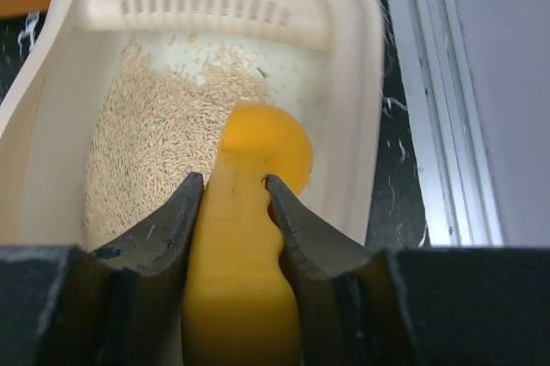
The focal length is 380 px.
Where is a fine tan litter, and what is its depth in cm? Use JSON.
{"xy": [157, 129], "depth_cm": 37.7}
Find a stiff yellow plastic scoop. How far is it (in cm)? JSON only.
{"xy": [240, 309], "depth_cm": 7.3}
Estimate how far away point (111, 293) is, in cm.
4.6
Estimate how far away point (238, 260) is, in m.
0.085
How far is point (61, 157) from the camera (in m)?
0.357
